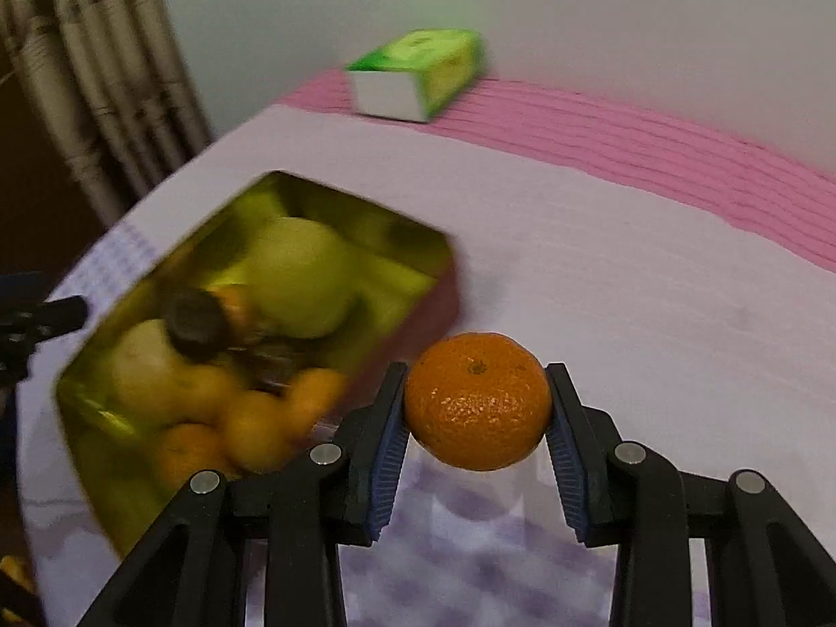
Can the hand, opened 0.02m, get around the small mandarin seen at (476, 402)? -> No
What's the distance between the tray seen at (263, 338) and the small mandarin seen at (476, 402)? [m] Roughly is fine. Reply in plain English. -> Approximately 0.17m.
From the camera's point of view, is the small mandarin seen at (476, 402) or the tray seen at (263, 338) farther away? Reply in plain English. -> The tray, I'd say.
